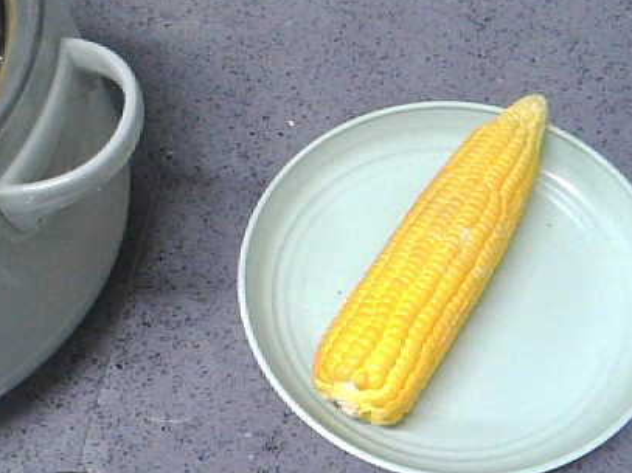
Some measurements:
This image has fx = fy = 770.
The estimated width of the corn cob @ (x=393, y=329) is 4.5 centimetres.
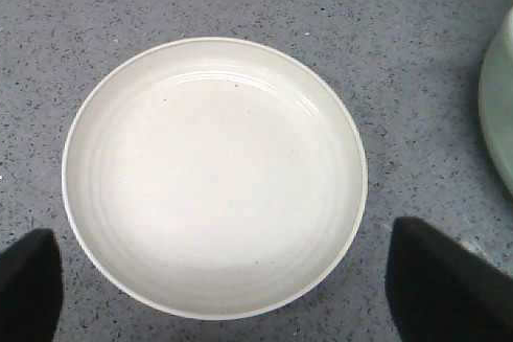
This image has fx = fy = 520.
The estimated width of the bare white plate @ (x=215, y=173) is 19.0 centimetres.
